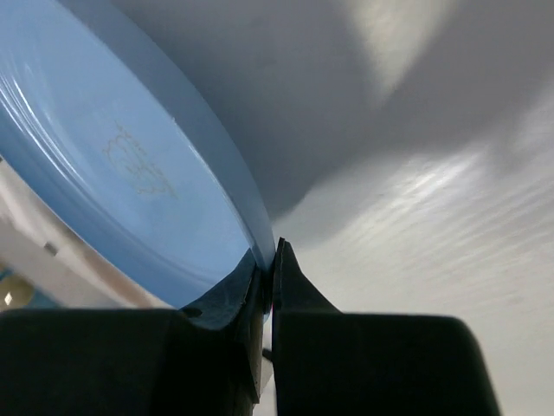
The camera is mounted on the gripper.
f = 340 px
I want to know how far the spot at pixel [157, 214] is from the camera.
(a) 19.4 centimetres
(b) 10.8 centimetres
a
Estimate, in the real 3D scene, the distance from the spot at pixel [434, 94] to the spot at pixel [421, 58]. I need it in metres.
0.012 metres
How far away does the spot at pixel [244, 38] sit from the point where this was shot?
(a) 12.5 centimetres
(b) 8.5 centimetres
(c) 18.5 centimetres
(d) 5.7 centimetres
a
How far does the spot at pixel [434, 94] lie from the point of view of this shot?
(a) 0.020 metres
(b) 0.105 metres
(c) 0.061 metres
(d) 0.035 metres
b
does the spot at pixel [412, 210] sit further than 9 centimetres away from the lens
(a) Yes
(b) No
a
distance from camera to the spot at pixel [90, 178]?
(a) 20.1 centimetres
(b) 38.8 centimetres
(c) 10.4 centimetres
a
